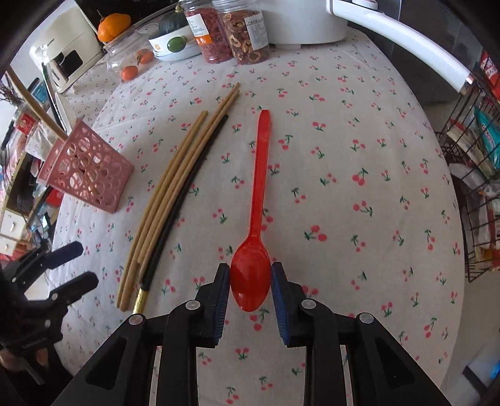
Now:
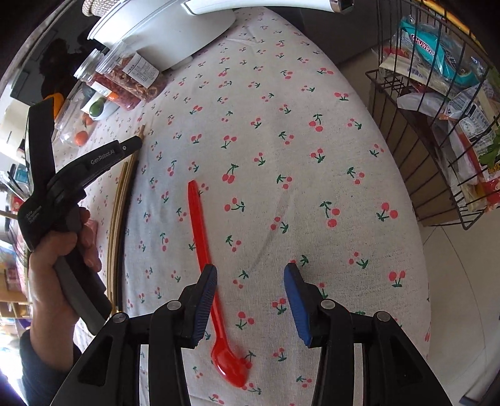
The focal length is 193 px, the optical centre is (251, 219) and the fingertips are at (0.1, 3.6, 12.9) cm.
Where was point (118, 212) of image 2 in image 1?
[185, 167]
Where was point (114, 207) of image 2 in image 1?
[177, 157]
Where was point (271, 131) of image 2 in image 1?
[395, 156]
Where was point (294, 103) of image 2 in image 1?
[409, 141]
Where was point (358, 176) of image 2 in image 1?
[446, 219]
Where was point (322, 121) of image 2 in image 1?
[427, 166]
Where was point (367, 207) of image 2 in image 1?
[448, 242]
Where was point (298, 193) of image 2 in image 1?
[412, 216]
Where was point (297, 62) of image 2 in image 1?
[407, 106]
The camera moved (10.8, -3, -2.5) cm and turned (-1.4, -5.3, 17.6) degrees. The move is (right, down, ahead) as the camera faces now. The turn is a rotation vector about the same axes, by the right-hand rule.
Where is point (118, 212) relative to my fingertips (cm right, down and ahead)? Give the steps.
In image 1: (185, 167)
Lens distortion: too large to triangulate
Depth by eye ≈ 20.6 cm
Right of the camera ≈ -17.1 cm
Down from the camera ≈ -0.9 cm
Offset = (right, down, depth) - fingertips = (-17.1, -0.9, 20.6) - (0.1, 3.6, 12.9) = (-17.2, -4.5, 7.7) cm
Between the fingers? no
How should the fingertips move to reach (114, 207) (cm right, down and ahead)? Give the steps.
In image 1: (177, 157)
Lens distortion: too large to triangulate
Depth by eye ≈ 21.2 cm
Right of the camera ≈ -18.4 cm
Down from the camera ≈ -1.7 cm
Offset = (right, down, depth) - fingertips = (-18.4, -1.7, 21.2) - (0.1, 3.6, 12.9) = (-18.5, -5.3, 8.3) cm
Between the fingers? no
